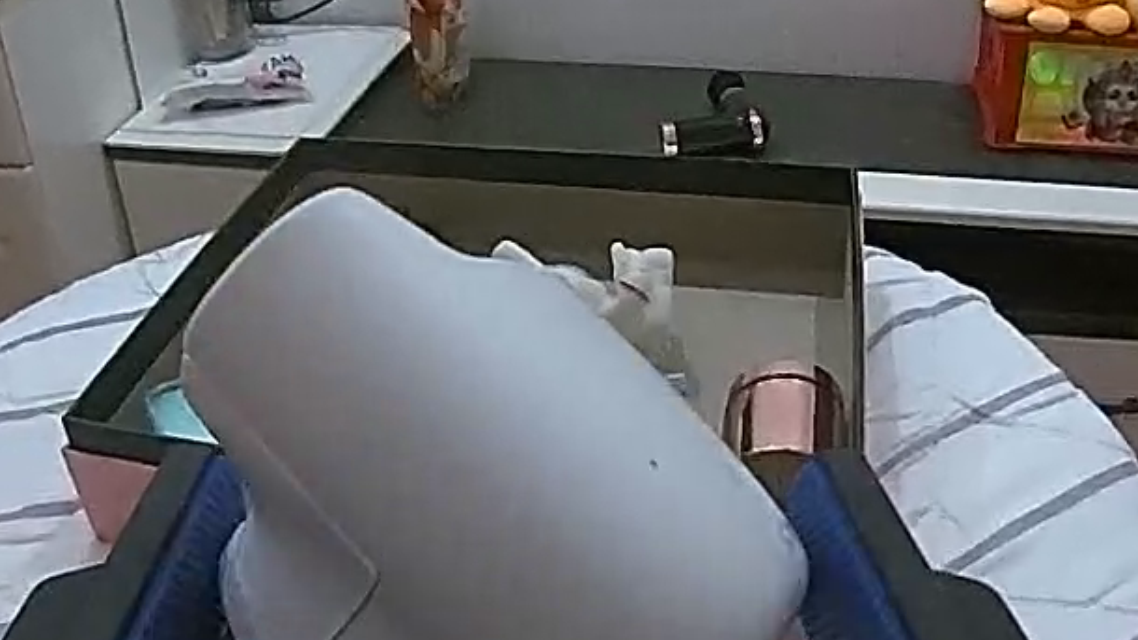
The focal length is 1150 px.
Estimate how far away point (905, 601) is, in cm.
8.3
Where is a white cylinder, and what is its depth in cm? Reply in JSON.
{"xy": [504, 553], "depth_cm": 8.2}
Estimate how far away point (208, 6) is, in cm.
157.0
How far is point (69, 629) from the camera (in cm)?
8.1
